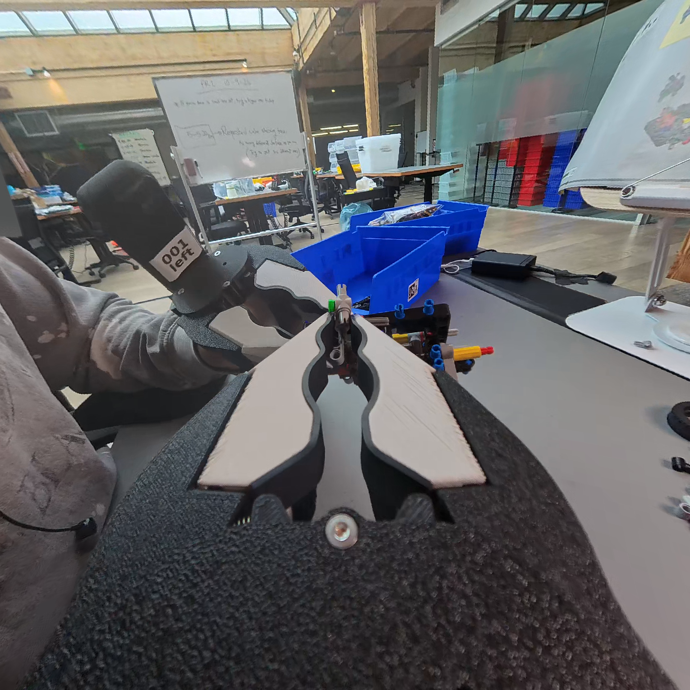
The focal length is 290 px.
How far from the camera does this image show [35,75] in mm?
4774

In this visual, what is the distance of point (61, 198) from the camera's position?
375.7 centimetres

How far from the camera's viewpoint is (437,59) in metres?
4.994

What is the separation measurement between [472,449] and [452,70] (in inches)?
271.01

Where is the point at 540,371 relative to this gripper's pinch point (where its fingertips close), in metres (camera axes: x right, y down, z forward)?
(0.224, 0.044, 0.178)

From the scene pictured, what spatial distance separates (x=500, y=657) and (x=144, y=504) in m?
0.066

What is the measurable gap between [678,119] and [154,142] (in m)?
2.507

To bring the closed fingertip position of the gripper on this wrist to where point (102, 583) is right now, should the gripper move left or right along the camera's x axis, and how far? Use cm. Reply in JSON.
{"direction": "left", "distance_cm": 4.0}

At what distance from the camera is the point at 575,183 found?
382mm

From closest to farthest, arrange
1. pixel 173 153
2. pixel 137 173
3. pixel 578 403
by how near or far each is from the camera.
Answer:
pixel 137 173
pixel 578 403
pixel 173 153

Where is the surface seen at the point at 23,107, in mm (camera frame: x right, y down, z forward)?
(-5418, -3996, 4873)

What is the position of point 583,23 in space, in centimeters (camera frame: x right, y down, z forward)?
(284.7, -384.0, 346.2)

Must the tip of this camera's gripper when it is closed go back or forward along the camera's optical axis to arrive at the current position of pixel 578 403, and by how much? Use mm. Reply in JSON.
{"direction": "forward", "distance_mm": 133}

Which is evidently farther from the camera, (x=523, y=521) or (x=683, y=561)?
(x=683, y=561)

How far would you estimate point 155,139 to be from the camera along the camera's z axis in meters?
1.880

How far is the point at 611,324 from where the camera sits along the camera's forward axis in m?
0.385

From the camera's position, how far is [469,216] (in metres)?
0.682

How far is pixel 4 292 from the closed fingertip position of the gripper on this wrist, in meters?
0.336

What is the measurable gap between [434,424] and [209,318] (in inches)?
7.40

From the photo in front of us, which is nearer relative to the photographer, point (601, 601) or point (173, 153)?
point (601, 601)

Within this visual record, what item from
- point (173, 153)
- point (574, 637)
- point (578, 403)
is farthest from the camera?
point (173, 153)

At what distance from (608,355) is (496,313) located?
0.490 feet

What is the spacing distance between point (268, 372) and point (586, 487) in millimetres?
259

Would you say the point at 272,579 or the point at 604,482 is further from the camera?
the point at 604,482

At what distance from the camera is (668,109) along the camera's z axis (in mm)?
298

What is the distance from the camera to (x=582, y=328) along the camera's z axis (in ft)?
1.270

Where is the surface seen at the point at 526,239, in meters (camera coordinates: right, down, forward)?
(1.938, -1.129, 3.088)
